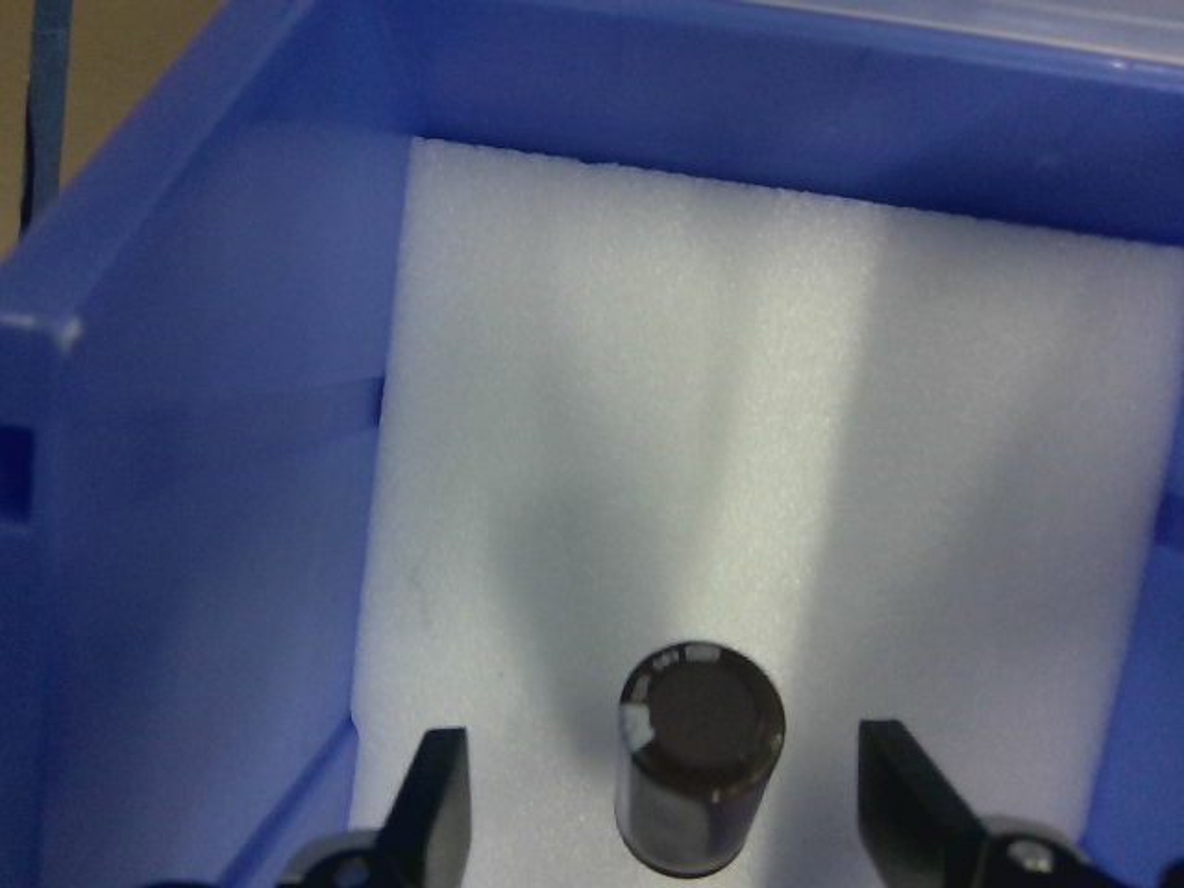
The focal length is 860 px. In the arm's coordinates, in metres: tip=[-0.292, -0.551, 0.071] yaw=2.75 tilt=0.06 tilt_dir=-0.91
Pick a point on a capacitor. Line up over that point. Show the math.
Capacitor: at (700, 713)
Spot straight below the gripper: (660, 760)
Gap right in the image ≈ 0.007 m
Gap up in the image ≈ 0.008 m
Image right, in the arm's axes = (cos(yaw), sin(yaw)) = (cos(2.75), sin(2.75)) = (-0.924, 0.382)
Image up, in the arm's axes = (-sin(yaw), cos(yaw)) = (-0.382, -0.924)
Move = gap right · image right + gap up · image up = 0.007 · (-0.924, 0.382) + 0.008 · (-0.382, -0.924) = (-0.010, -0.005) m
New position = tip + move = (-0.292, -0.551) + (-0.010, -0.005) = (-0.302, -0.556) m
Length of the move = √((-0.010)² + (-0.005)²) = 0.011 m
Lined up before moving (within 0.02 m)? 0.011 < 0.02, so yes
